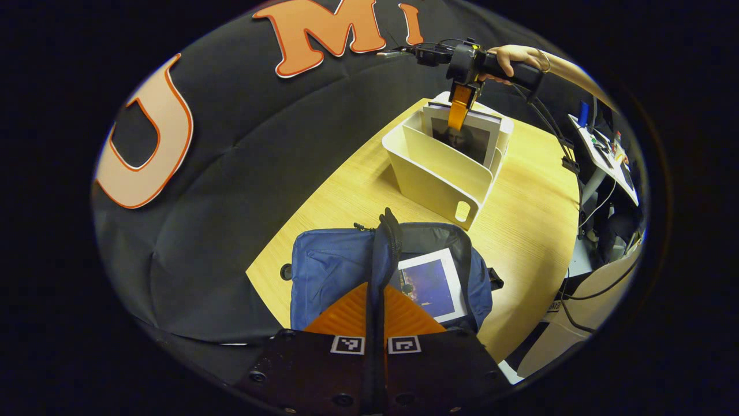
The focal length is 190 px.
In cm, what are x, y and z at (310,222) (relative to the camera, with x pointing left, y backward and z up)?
(17.6, -54.8, -3.9)

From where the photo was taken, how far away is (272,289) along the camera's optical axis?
1.511ft

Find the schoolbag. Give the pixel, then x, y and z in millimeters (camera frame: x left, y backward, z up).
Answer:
[329, 272], at (74, -337, -136)

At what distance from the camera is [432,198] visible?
409 millimetres

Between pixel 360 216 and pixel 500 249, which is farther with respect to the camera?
pixel 360 216

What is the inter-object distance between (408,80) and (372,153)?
43.6cm

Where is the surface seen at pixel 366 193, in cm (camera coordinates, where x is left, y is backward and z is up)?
(0.3, -55.0, 5.8)

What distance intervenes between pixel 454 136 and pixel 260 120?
416 millimetres

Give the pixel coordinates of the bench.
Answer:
[537,231]

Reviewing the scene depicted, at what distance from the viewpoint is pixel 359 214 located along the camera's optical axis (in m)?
0.519

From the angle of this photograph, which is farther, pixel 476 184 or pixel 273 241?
pixel 273 241

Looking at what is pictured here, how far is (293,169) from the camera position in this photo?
46.4cm

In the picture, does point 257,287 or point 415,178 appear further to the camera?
point 257,287

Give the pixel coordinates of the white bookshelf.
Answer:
(441, 173)

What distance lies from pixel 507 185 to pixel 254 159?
2.171 ft

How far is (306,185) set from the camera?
54.8 centimetres

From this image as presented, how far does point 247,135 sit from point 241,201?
183mm

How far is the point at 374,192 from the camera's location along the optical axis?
0.546 metres

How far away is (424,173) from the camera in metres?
0.342

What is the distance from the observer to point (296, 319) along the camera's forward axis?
0.288 meters
